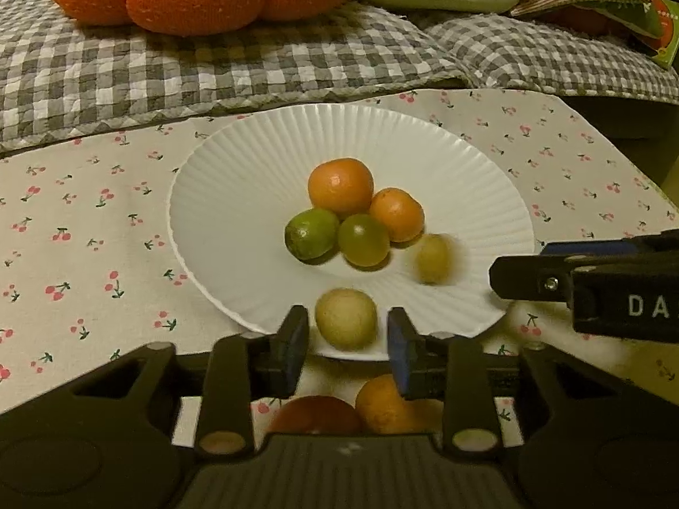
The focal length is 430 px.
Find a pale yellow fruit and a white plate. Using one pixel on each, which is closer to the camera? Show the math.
Pale yellow fruit: pixel (347, 318), depth ~ 14.7 cm
White plate: pixel (239, 198), depth ~ 25.7 cm
Comparison: 14.7 < 25.7
Closer: pale yellow fruit
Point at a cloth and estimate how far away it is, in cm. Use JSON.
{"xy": [325, 379], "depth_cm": 19.9}
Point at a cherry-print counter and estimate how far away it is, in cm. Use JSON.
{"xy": [38, 244], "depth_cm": 23.0}
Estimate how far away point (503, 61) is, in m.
0.47
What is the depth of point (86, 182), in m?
0.28
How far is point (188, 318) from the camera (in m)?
0.21
